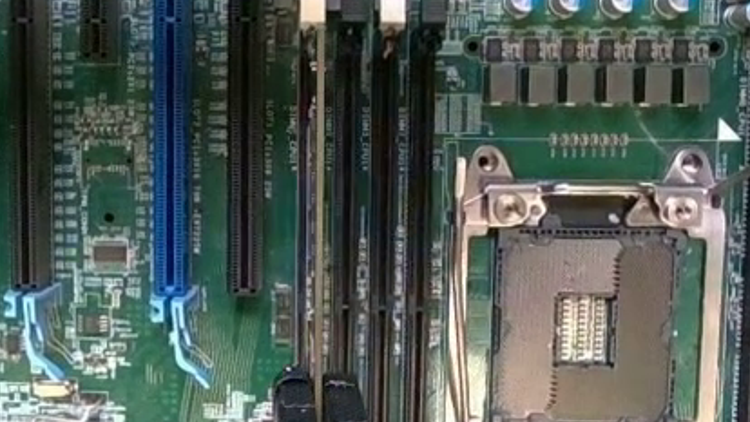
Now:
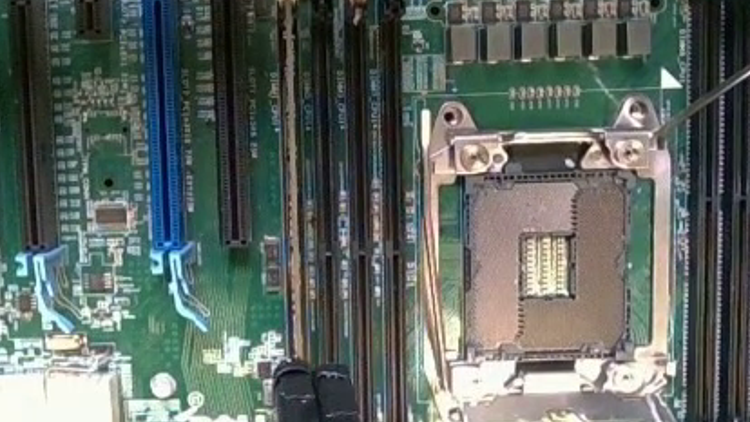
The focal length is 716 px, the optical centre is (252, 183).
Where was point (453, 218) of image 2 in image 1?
[484, 273]
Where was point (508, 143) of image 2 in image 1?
[547, 194]
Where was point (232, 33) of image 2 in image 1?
[250, 62]
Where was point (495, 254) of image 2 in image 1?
[528, 314]
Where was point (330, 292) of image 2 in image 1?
[345, 348]
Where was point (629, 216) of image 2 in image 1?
[677, 279]
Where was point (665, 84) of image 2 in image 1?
[723, 136]
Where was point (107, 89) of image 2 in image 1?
[112, 117]
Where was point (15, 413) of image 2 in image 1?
out of view
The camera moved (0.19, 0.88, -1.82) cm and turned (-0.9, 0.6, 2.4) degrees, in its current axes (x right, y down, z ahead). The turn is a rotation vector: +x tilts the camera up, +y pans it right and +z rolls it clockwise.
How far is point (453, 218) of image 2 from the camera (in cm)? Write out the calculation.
Same point in image 1: (484, 273)
Lens distortion: small
With the camera's turn undone = (484, 273) rotated by (0.9, -0.6, -2.4) degrees = (479, 252)
Shift in y = 252 − 218 = 34 px
Pixels from centre = 252 − 183 = 69 px
Depth = (focal length × move down − pixels from centre × move ahead) ÷ shift = (716 × 0.88 − 69 × (-1.82)) ÷ 34 = (630.08 − (-125.58)) ÷ 34 = 755.66 ÷ 34 = 22.2 cm
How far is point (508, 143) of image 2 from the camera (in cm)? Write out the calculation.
Same point in image 1: (547, 194)
Lens distortion: small
With the camera's turn undone = (547, 194) rotated by (0.9, -0.6, -2.4) degrees = (538, 171)
Shift in x = 538 − 508 = 30 px
Pixels from centre = 538 − 252 = 286 px
Depth = (focal length × move right − pixels from centre × move ahead) ÷ shift = (716 × 0.19 − 286 × (-1.82)) ÷ 30 = (136.04 − (-520.52)) ÷ 30 = 656.56 ÷ 30 = 21.9 cm
